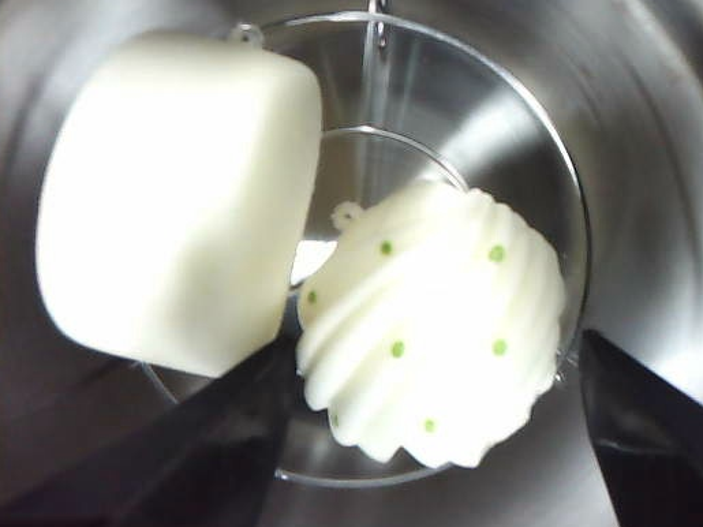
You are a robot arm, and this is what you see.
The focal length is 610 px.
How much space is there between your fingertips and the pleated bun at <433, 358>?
0.016 m
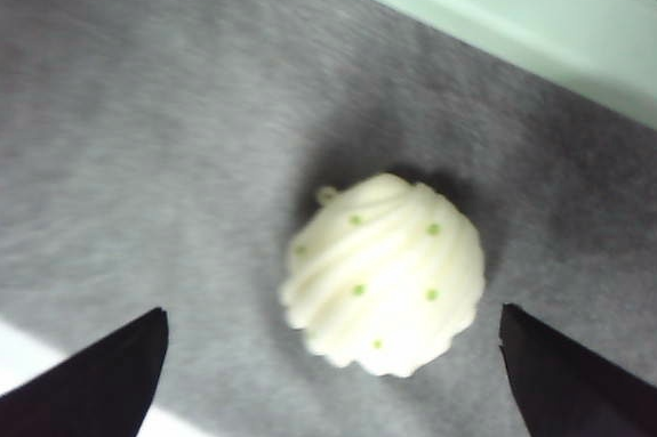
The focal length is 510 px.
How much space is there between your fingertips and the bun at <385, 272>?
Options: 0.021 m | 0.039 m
0.021 m
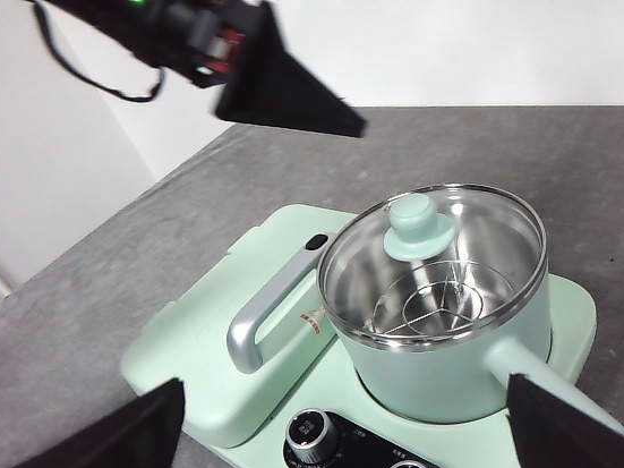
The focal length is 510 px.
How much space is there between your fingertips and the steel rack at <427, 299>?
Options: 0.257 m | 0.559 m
0.257 m
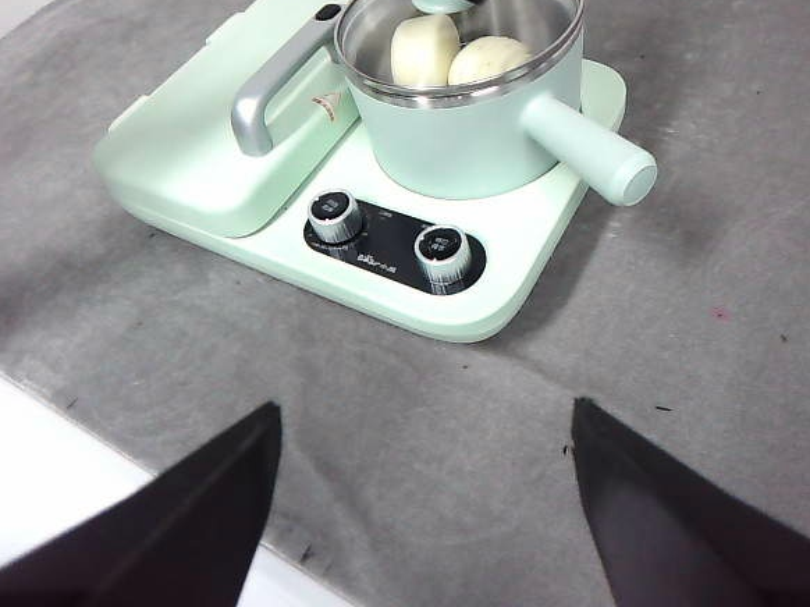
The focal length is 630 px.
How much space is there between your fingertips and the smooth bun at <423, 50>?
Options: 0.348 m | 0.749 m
0.348 m
